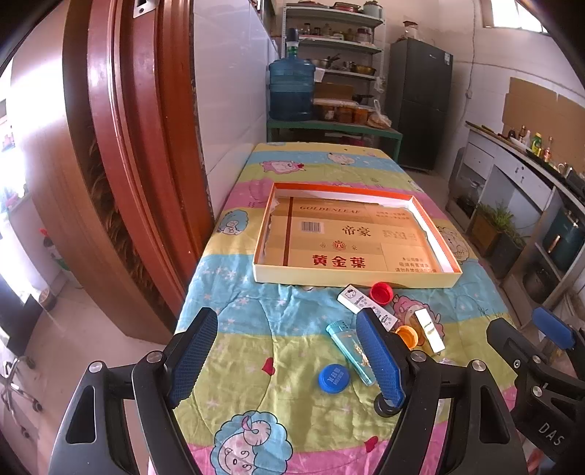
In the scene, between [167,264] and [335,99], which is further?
[335,99]

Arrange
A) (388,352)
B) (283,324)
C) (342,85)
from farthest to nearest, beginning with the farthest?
(342,85)
(283,324)
(388,352)

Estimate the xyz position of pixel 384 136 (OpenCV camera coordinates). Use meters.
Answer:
(0.576, -0.678, 1.132)

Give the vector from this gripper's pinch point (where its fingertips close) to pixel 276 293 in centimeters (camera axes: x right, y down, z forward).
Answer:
(-1.4, 2.0, 14.6)

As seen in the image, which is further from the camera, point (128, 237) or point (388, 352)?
point (128, 237)

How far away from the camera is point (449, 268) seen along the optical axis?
29.1 cm

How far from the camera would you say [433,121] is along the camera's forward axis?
1697 mm

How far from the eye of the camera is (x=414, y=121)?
1744mm

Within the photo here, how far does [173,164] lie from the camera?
0.264m

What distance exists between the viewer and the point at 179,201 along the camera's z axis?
11.91 inches

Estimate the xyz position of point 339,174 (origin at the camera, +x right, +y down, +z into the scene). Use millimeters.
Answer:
(136, -200, 563)

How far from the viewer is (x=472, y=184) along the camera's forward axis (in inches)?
47.72

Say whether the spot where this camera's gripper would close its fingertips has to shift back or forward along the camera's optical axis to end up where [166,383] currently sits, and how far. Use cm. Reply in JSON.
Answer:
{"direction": "back", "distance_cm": 7.2}

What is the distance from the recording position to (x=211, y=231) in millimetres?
409

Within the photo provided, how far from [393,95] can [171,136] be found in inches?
94.35

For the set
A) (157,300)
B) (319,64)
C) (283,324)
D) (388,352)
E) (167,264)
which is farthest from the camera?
(319,64)

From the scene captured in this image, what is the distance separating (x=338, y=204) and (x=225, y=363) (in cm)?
35.0

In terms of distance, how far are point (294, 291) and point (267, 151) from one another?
577mm

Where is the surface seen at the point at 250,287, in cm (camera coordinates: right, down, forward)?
(-4.8, 4.8, 28.3)

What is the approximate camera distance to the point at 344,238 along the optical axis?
1.153 ft

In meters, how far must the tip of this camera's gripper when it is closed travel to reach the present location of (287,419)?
0.127

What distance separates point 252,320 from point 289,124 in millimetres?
1194

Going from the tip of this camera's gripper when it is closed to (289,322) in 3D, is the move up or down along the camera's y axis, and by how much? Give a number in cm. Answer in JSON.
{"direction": "down", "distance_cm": 4.7}

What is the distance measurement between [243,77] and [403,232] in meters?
0.613

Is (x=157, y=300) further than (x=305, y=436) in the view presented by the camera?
Yes

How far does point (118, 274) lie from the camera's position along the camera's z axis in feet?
1.414

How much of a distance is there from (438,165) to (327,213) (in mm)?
2511
